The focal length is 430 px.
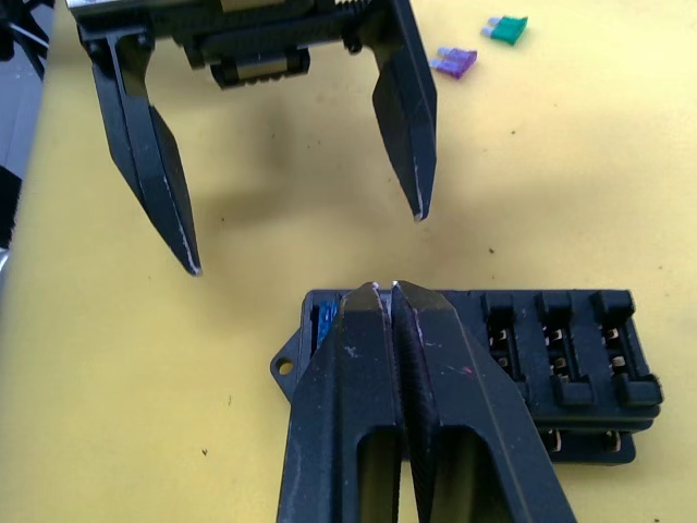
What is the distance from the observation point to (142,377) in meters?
0.136

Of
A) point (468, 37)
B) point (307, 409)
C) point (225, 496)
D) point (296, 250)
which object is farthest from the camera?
point (468, 37)

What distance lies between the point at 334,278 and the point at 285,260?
2.0 centimetres

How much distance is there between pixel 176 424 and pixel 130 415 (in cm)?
1.6

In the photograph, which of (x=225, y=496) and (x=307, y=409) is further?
(x=225, y=496)

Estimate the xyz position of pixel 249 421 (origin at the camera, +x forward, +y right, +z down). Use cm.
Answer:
(12.9, -3.0, 5.0)

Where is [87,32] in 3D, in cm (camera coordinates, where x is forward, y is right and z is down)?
(11.8, -7.4, -6.4)

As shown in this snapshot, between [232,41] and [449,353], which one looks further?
[232,41]

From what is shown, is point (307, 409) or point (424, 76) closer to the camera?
point (307, 409)

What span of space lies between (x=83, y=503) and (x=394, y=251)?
0.408 feet

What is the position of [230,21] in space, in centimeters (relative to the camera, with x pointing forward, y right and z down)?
(13.1, -3.7, -7.4)

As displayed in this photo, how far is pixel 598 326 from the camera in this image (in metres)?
0.119

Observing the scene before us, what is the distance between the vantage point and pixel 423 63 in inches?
5.38

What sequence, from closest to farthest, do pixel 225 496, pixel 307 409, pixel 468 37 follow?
pixel 307 409 < pixel 225 496 < pixel 468 37

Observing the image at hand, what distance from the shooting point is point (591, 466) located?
12.1 centimetres

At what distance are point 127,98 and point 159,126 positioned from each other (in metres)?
0.011

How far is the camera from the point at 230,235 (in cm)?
16.2

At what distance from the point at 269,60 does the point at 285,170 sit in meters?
0.044

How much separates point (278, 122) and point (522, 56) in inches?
4.88

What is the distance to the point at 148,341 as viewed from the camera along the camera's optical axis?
14.2 centimetres

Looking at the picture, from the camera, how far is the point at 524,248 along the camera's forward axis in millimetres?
156

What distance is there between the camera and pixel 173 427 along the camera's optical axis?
12.9cm

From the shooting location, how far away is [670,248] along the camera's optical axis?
0.152 m
